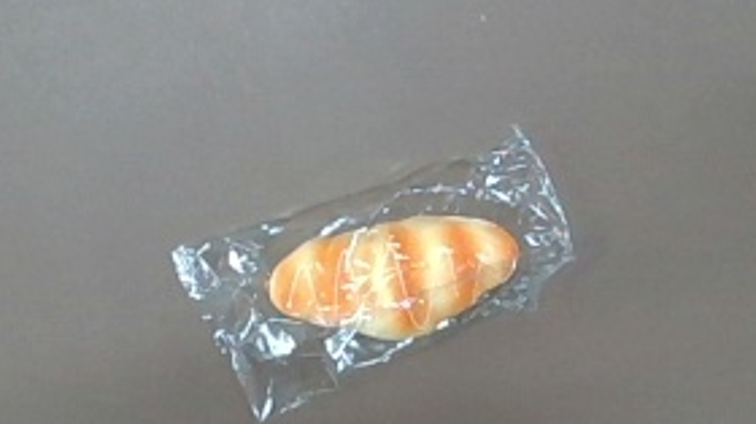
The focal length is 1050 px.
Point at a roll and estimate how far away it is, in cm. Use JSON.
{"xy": [382, 274], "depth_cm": 54.5}
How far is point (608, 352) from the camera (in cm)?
58.1
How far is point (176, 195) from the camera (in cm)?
56.3
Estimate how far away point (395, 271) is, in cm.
54.5
